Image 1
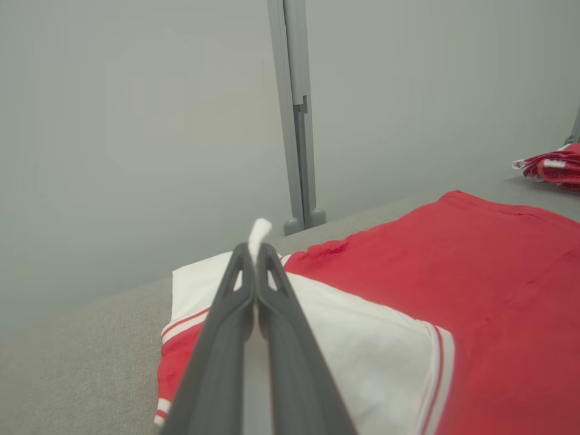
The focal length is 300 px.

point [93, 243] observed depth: 538mm
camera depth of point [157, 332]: 260mm
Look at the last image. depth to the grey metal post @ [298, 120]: 646mm
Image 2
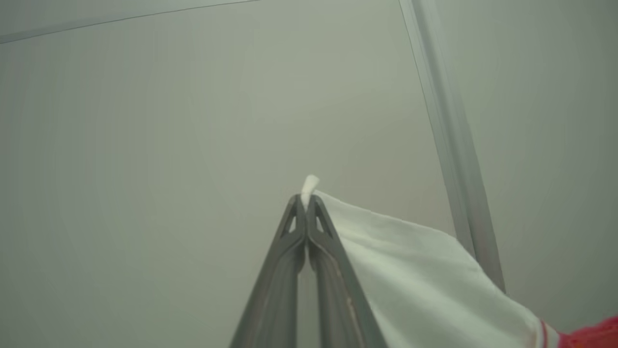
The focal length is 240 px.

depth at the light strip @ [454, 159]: 412mm
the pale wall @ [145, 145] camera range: 375mm
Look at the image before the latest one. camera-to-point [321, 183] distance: 726mm
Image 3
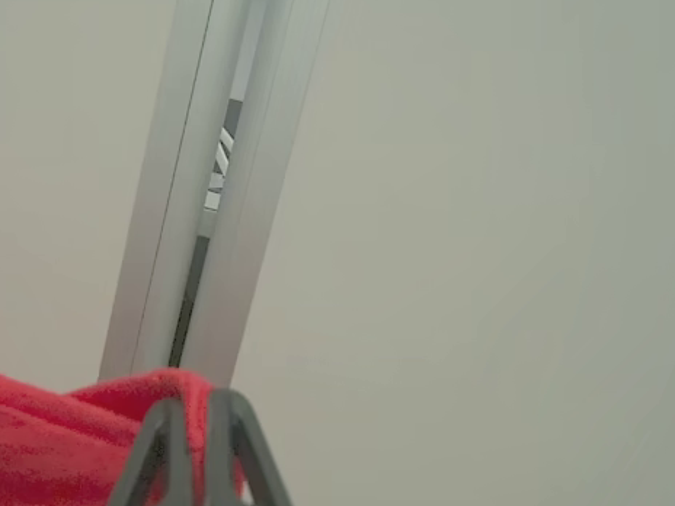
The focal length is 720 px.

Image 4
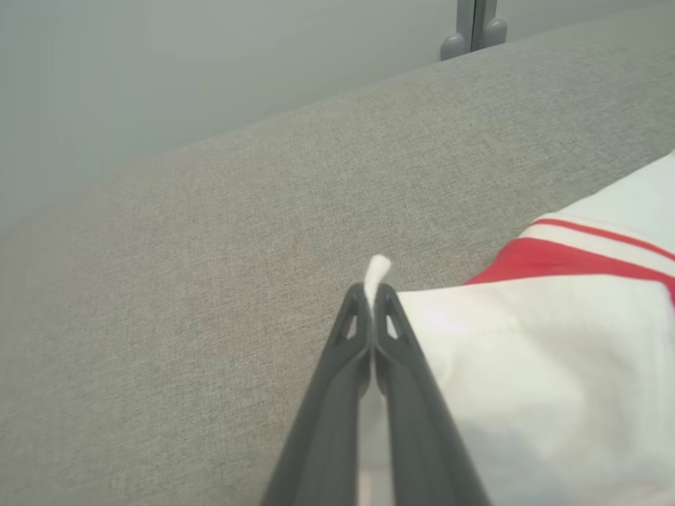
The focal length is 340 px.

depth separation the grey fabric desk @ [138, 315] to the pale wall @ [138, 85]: 301mm
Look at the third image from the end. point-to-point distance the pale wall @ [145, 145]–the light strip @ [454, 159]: 519mm
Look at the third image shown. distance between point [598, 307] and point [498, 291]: 45mm
